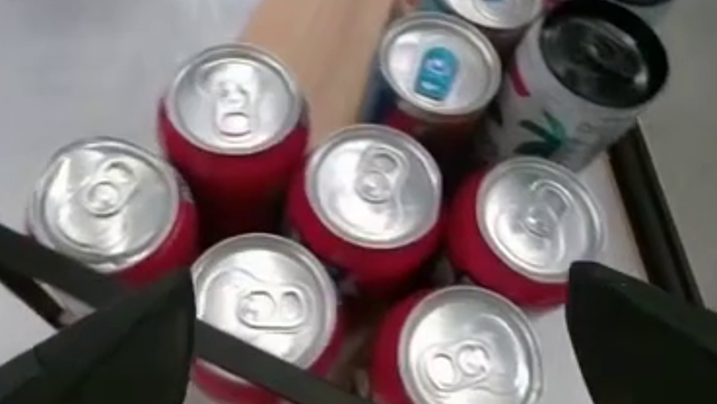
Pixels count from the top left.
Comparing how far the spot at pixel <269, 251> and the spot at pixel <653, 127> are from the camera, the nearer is the spot at pixel <269, 251>.
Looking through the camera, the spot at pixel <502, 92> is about 271mm away.
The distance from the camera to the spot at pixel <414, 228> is 242mm.
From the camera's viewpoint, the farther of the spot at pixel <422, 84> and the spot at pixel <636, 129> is the spot at pixel <636, 129>.
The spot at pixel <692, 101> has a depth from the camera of 1596mm.
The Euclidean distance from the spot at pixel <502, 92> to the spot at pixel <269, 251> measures 121mm.
